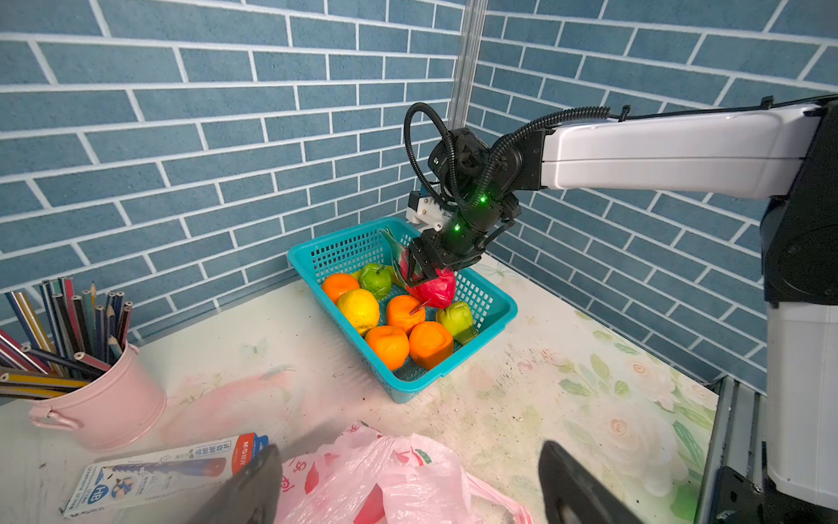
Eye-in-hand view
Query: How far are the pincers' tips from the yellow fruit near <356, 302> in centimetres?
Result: 41.9 cm
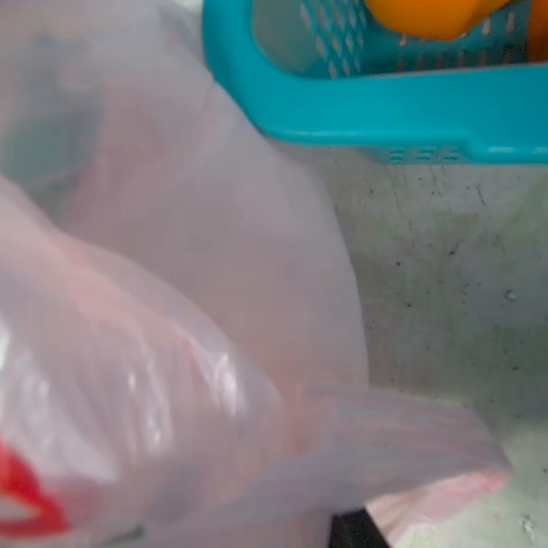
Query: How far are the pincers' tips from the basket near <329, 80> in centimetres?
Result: 9.6 cm
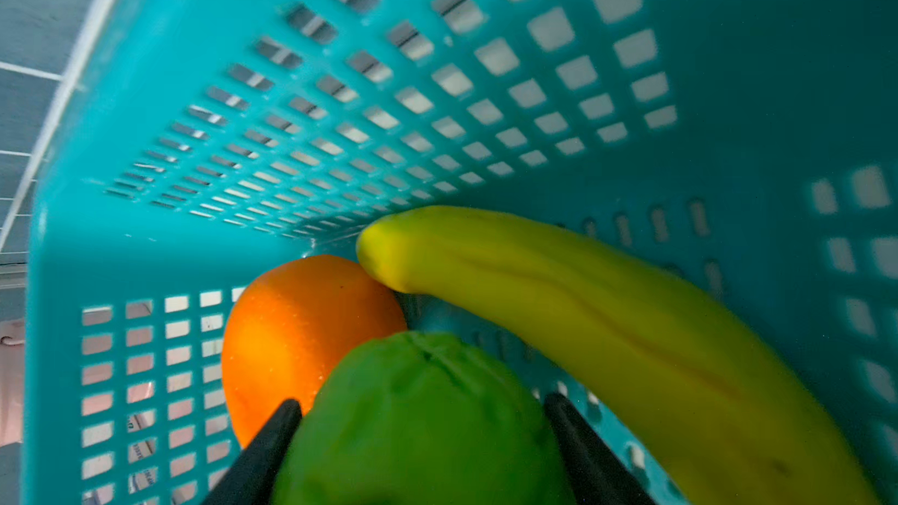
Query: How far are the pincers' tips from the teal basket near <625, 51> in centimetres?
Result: 9.2 cm
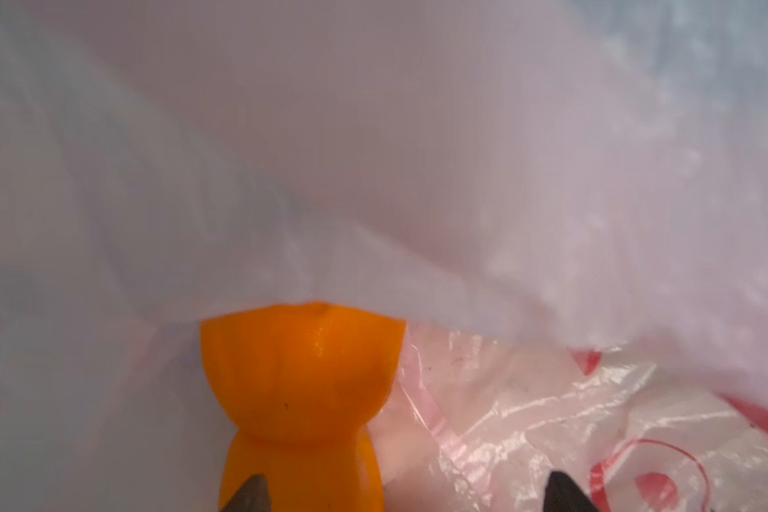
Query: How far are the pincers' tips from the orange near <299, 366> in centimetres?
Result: 5.2 cm
